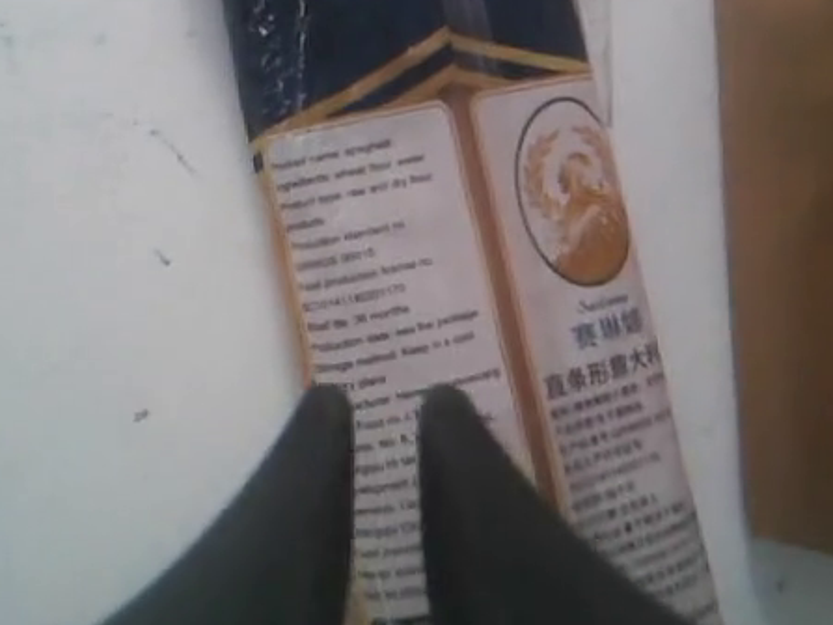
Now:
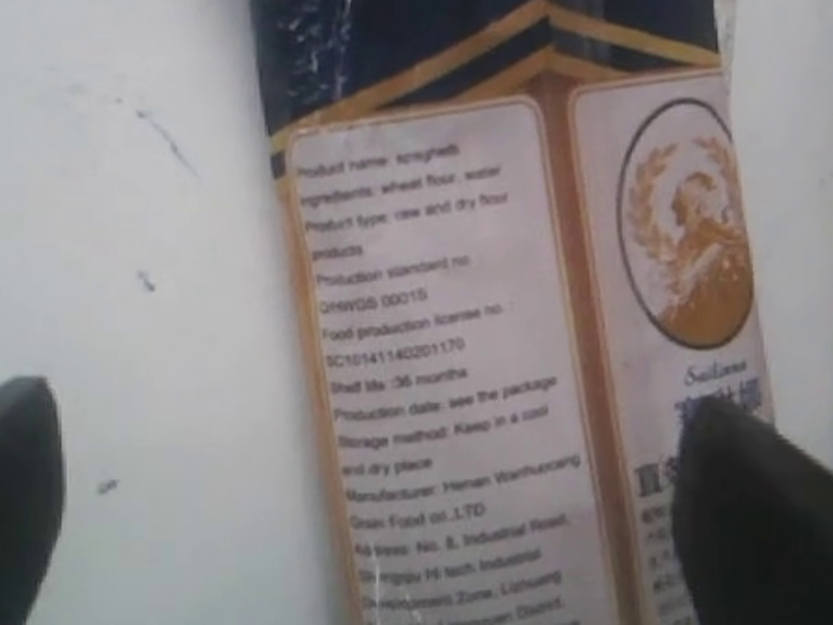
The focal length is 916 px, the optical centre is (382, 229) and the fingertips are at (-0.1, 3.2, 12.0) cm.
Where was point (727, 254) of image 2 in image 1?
[604, 213]
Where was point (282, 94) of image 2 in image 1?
[257, 111]
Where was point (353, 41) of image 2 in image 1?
[307, 69]
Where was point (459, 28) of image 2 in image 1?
[384, 55]
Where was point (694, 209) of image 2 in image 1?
[575, 180]
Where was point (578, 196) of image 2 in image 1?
[484, 174]
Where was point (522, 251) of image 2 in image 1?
[444, 217]
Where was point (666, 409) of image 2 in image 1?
[564, 332]
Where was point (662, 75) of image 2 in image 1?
[542, 81]
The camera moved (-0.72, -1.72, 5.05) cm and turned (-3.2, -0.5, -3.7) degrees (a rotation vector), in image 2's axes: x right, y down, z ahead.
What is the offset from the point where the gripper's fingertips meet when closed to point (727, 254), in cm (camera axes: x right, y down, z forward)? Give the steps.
Match in image 1: (604, 213)
Lens distortion: small
Without the rotation = (604, 213) rotated by (3.2, 0.5, 3.7) degrees = (615, 176)
Parallax in x = 615 - 727 = -112 px
Pixels from centre = 615 - 382 = 233 px
Depth = (focal length * move right - pixels from centre * move ahead) / parallax = (916 * (-0.72) - 233 * 5.05) / (-112) = (-659.52 - 1176.65) / (-112) = -1836.17 / (-112) = 16.4 cm
Right of the camera = (x - centre x) * depth / focal length = (727 - 382) * 16.4 / 916 = 6.2 cm
Down from the camera = (y - centre y) * depth / focal length = (254 - 229) * 16.4 / 916 = 0.4 cm
Offset = (right, down, depth) - fingertips = (6.2, 0.4, 16.4) - (-0.1, 3.2, 12.0) = (6.3, -2.8, 4.4) cm
Between the fingers? no
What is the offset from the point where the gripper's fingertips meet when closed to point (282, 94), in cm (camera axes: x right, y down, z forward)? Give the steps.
Match in image 1: (257, 111)
Lens distortion: small
Without the rotation = (257, 111) rotated by (3.2, 0.5, 3.7) degrees = (274, 51)
Parallax in y = 51 - 94 = -43 px
Pixels from centre = 51 - 229 = -178 px
Depth = (focal length * move down - pixels from centre * move ahead) / parallax = (916 * (-1.72) - (-178) * 5.05) / (-43) = (-1575.52 - (-898.9)) / (-43) = -676.62 / (-43) = 15.7 cm
Right of the camera = (x - centre x) * depth / focal length = (282 - 382) * 15.7 / 916 = -1.7 cm
Down from the camera = (y - centre y) * depth / focal length = (94 - 229) * 15.7 / 916 = -2.3 cm
Offset = (right, down, depth) - fingertips = (-1.7, -2.3, 15.7) - (-0.1, 3.2, 12.0) = (-1.6, -5.5, 3.7) cm
Between the fingers? no
